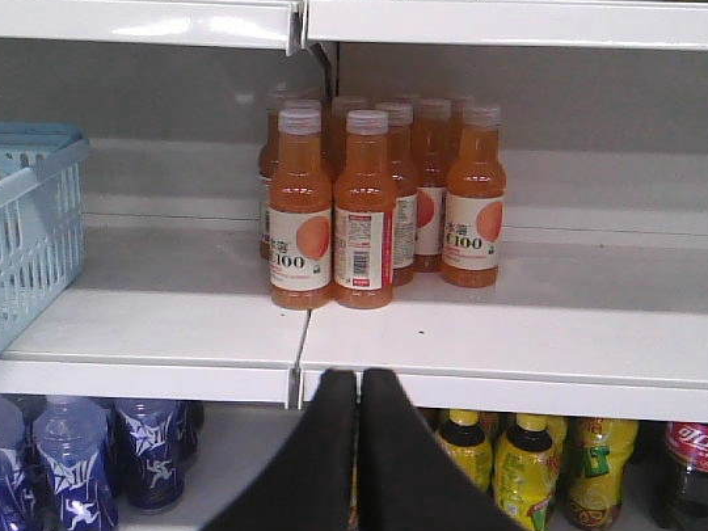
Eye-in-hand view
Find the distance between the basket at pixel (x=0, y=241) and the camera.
Its depth is about 53.4 cm.
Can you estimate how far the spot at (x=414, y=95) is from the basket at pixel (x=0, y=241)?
Looks like 47.2 cm.
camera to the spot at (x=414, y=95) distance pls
Roughly 77.7 cm.
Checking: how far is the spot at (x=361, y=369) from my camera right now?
I'd say 56.3 cm.
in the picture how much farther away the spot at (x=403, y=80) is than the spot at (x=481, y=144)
Depth difference is 13.2 cm.
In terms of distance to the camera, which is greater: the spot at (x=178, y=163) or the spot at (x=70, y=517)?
The more distant is the spot at (x=178, y=163).
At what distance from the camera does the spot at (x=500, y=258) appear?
It's 80.5 cm away.
